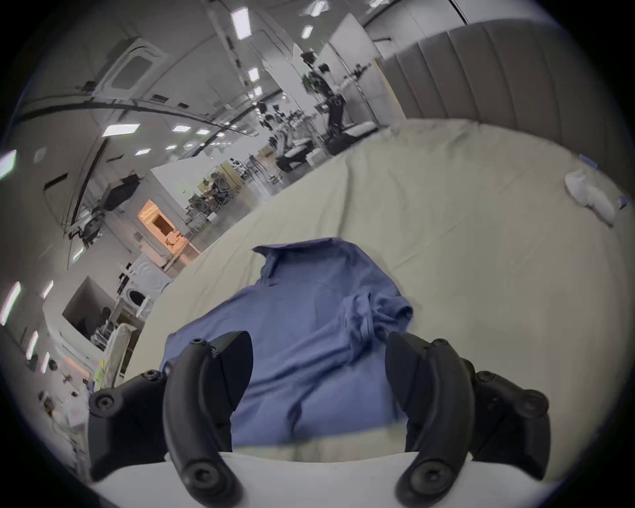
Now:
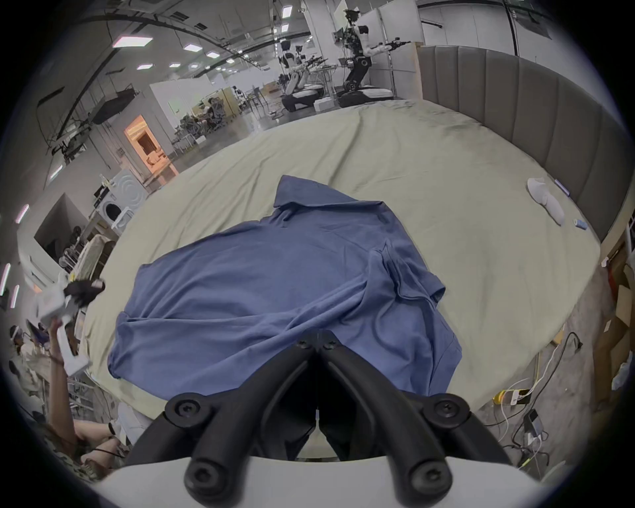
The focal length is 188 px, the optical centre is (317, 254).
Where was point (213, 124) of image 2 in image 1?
[221, 198]
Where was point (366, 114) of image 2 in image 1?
[355, 160]
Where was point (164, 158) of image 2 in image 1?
[182, 238]
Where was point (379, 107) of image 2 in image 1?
[366, 145]
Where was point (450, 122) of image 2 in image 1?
[448, 136]
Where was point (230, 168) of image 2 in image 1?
[226, 264]
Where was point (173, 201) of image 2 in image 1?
[181, 303]
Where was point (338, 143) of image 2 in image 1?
[330, 212]
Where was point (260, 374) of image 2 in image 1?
on the gripper
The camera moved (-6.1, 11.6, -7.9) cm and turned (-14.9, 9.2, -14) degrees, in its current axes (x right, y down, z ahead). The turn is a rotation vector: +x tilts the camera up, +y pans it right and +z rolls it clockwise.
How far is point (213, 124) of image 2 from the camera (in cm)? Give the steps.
Same point in image 1: (221, 198)
Lens distortion: too large to triangulate
Depth by eye: about 475.1 cm
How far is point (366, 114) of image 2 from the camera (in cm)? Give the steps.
Same point in image 1: (355, 160)
Lens distortion: too large to triangulate
Depth by eye: about 64.4 cm
